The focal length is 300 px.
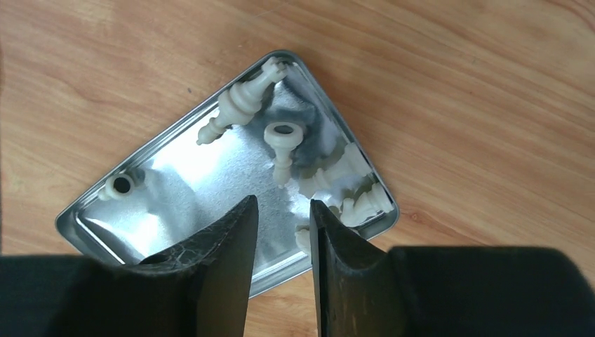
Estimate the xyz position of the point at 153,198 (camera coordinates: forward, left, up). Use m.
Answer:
(0.190, 0.089, -0.020)

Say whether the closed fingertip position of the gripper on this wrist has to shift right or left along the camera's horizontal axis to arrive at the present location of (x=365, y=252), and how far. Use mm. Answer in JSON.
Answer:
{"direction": "right", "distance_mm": 24}

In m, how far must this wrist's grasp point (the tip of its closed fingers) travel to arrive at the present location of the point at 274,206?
0.040

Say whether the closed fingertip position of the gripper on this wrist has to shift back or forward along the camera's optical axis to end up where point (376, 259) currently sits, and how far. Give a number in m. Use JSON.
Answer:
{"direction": "back", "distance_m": 0.081}

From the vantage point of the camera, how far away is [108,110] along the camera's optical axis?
0.554 feet

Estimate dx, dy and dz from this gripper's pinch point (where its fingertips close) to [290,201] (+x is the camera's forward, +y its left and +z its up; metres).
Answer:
(0.037, -0.003, -0.004)

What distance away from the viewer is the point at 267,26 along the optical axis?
0.145 meters

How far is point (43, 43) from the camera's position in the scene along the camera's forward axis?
0.155 m

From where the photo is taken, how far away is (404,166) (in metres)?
0.171

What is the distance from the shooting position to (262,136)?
6.65 inches

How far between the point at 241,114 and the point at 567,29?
0.510ft

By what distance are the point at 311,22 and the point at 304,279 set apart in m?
0.166

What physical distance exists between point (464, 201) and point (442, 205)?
0.013 metres

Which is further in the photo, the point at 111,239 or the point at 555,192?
the point at 111,239

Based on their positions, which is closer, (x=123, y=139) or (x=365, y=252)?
(x=365, y=252)

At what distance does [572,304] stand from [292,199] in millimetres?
158

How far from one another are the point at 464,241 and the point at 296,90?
14.3 cm

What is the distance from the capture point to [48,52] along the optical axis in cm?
15.7

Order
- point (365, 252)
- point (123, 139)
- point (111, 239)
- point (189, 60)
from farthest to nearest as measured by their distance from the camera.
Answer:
point (111, 239), point (123, 139), point (189, 60), point (365, 252)

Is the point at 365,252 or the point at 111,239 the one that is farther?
the point at 111,239

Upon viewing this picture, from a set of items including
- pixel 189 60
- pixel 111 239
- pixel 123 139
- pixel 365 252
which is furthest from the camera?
pixel 111 239

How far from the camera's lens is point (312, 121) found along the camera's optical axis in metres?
0.163

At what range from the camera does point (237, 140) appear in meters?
0.171

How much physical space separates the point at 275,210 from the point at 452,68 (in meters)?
0.125

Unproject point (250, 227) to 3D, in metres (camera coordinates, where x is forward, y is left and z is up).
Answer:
(0.125, 0.018, -0.025)

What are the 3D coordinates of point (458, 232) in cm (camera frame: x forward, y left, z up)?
(18.8, -10.3, -4.1)

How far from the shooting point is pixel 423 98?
0.507 ft
